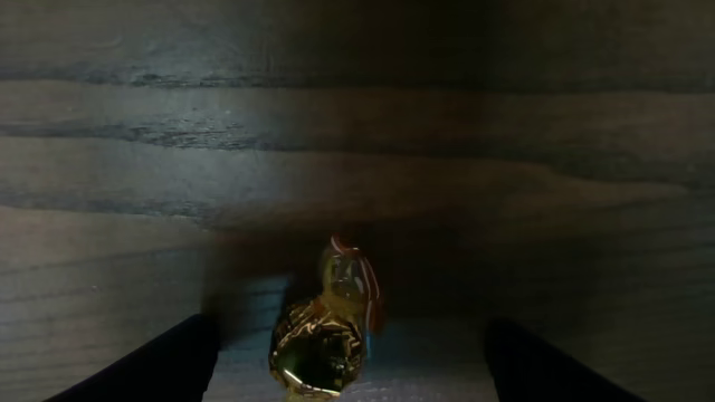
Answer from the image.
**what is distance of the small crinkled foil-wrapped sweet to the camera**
Estimated at 8.4 centimeters.

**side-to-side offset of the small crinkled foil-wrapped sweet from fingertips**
Probably 0.7 centimeters left.

